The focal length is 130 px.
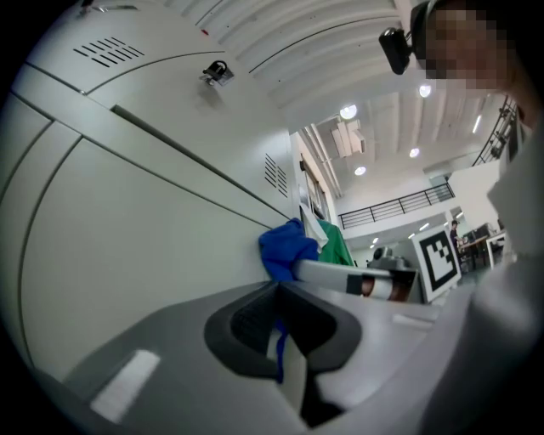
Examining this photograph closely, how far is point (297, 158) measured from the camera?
7.398 ft

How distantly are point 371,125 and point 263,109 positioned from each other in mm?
5062

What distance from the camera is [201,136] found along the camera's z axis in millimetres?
102

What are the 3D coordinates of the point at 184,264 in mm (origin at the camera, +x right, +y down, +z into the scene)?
(-59, 30, 71)

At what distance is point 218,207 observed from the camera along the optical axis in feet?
0.34

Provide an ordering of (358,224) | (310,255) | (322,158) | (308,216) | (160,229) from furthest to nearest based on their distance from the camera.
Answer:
(358,224) → (322,158) → (308,216) → (310,255) → (160,229)

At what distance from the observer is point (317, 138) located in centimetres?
355.5

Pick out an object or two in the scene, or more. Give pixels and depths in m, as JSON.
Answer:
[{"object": "cloth", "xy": [285, 249], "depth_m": 0.136}]

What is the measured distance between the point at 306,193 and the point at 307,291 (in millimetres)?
2061

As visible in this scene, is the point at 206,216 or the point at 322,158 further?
the point at 322,158

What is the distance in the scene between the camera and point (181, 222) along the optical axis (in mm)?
76

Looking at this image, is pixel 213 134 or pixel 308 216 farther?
pixel 308 216

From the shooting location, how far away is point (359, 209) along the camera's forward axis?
17.661 feet

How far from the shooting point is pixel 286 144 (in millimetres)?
319

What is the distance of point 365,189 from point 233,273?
6827 millimetres

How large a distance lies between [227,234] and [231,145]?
0.343 feet

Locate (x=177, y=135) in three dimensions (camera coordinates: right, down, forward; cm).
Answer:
(-8.1, -6.9, 8.1)

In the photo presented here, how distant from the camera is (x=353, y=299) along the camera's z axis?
0.211ft
